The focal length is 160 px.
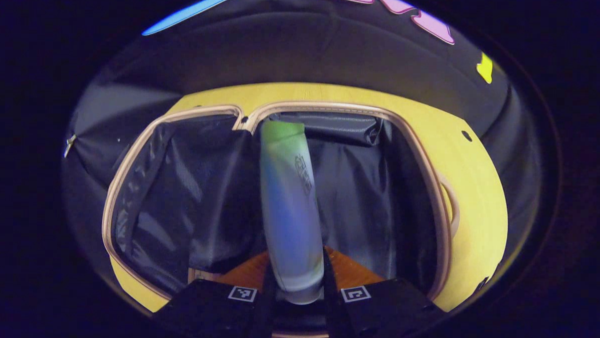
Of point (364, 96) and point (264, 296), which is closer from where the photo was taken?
point (264, 296)

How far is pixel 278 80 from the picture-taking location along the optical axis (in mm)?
354

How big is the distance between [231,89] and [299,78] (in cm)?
18.2

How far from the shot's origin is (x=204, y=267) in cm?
9.7

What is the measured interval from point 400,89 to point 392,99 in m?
0.050

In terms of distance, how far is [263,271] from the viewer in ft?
0.270

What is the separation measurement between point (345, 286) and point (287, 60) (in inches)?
16.65

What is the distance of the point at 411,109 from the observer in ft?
1.083

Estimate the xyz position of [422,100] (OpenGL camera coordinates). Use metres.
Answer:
(0.386, 0.255, -0.350)

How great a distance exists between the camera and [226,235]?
0.402ft

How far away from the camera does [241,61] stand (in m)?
0.279

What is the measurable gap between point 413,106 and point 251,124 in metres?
0.440

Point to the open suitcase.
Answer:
(350,111)

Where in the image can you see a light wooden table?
[473,193]

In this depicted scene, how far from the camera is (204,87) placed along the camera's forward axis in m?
0.345

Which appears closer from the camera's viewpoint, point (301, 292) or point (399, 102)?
point (301, 292)

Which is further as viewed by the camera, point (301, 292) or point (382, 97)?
point (382, 97)

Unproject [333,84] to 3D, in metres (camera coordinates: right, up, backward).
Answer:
(0.088, 0.254, -0.359)

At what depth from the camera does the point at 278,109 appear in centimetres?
20.2
